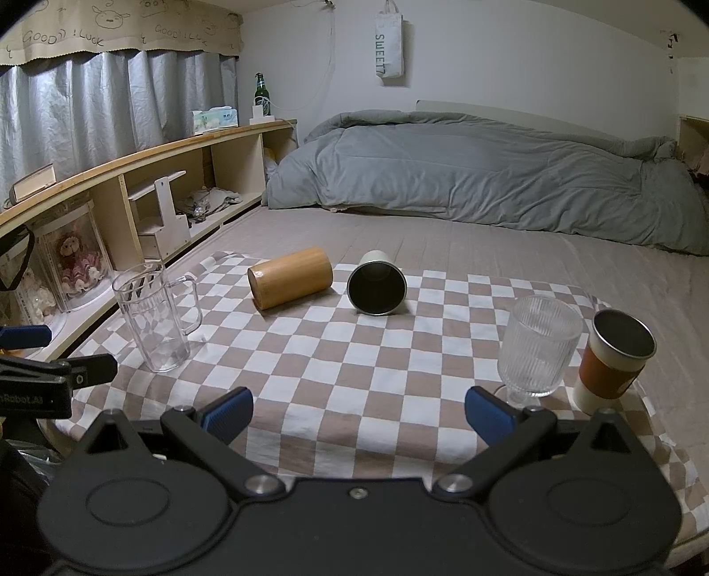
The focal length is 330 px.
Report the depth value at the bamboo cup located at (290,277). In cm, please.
In this image, the depth of the bamboo cup located at (290,277) is roughly 48.5 cm.
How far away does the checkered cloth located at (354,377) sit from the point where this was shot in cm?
The estimated depth of the checkered cloth located at (354,377) from the camera is 37.9 cm.
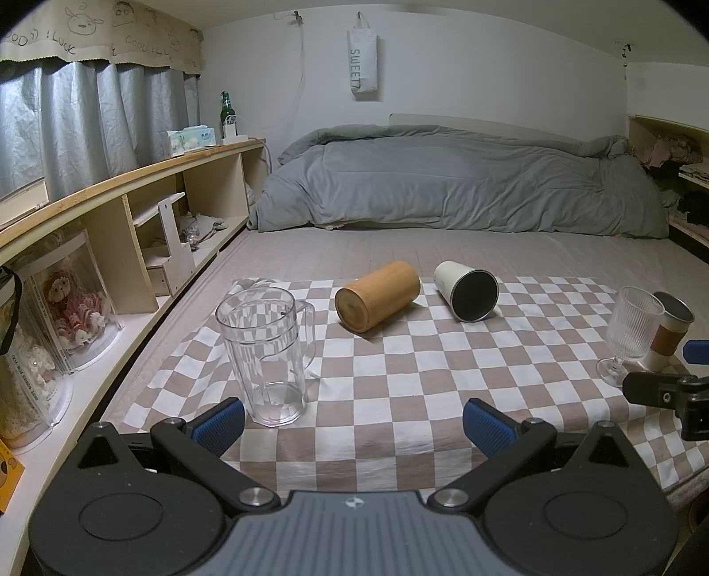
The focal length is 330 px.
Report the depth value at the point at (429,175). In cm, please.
In this image, the depth of the point at (429,175) is roughly 108.9 cm.
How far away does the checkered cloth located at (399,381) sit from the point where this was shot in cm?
The estimated depth of the checkered cloth located at (399,381) from the camera is 38.8 cm.
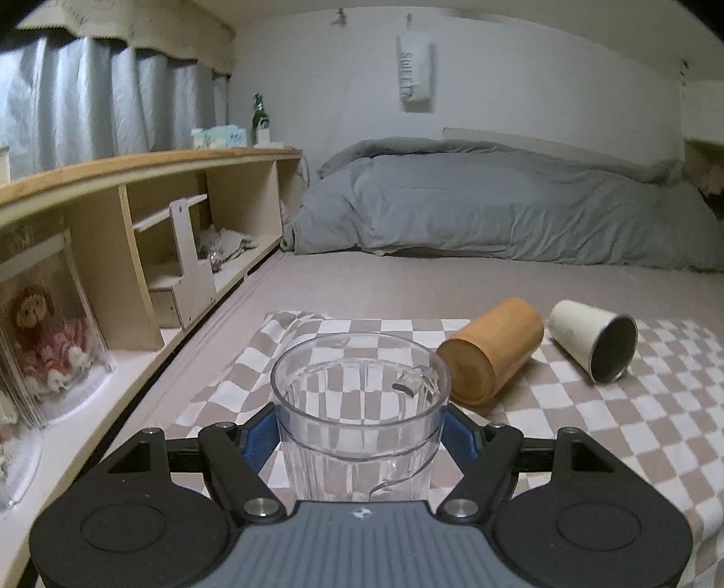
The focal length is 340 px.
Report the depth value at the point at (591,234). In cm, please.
In this image, the depth of the point at (591,234) is roughly 91.6 cm.
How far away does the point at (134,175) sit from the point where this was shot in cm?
The estimated depth of the point at (134,175) from the camera is 34.6 cm.
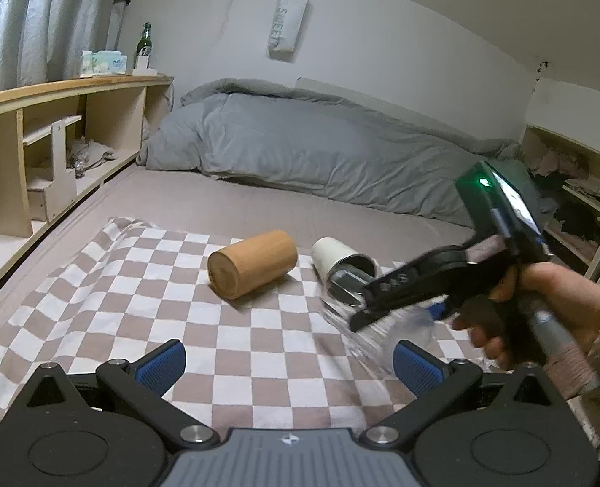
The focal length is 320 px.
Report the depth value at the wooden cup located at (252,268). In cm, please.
In this image, the depth of the wooden cup located at (252,268) is roughly 40.5 cm.
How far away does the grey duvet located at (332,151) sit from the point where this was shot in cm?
The estimated depth of the grey duvet located at (332,151) from the camera is 112.9 cm.
